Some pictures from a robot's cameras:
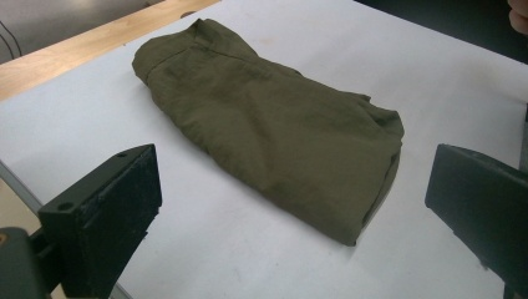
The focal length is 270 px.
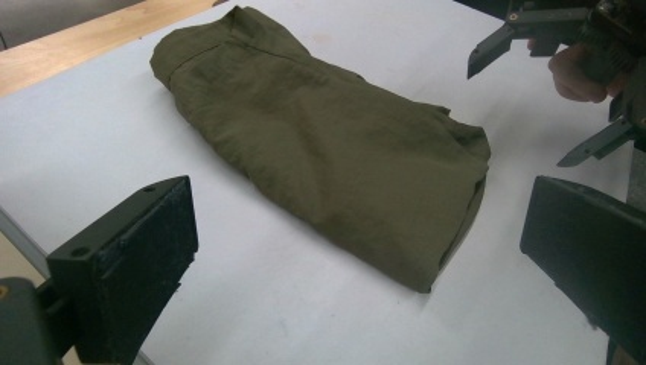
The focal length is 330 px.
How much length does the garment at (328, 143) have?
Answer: Around 11.6 inches
